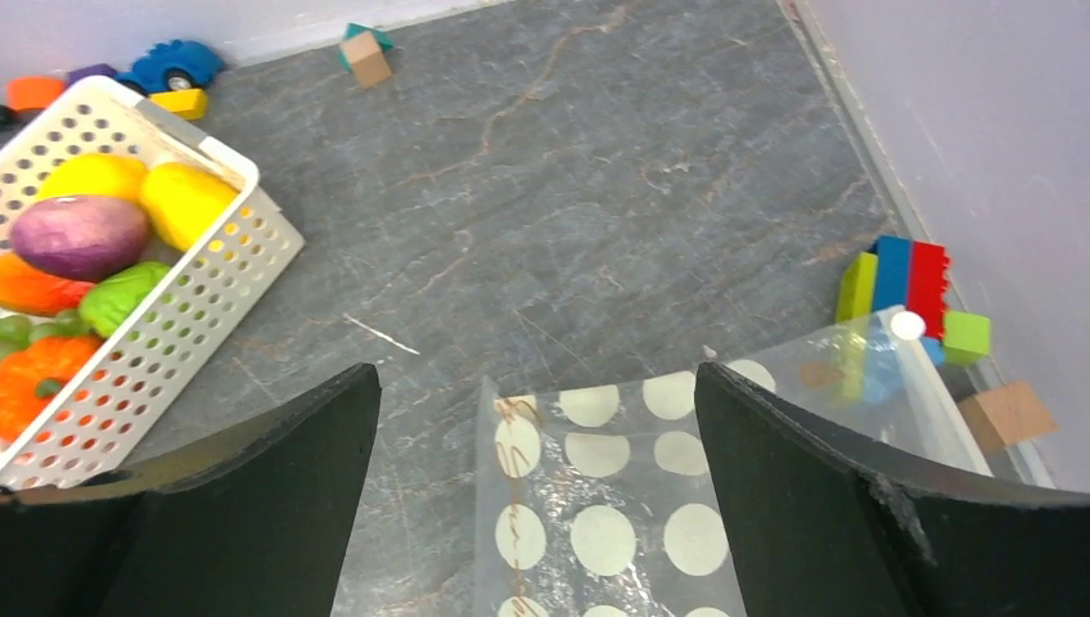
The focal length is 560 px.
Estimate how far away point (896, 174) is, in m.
0.400
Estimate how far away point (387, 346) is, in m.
0.399
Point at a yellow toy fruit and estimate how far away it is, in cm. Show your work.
Position in the image: (187, 196)
Opposite edges: (154, 227), (203, 173)
Span in the image = sqrt((203 - 154)^2 + (227 - 173)^2) = 73 px
Actual span: about 5.3 cm
Distance from the camera = focal length * actual span / span in the image = 560 * 5.3 / 73 = 40.7 cm
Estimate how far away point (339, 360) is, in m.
0.400
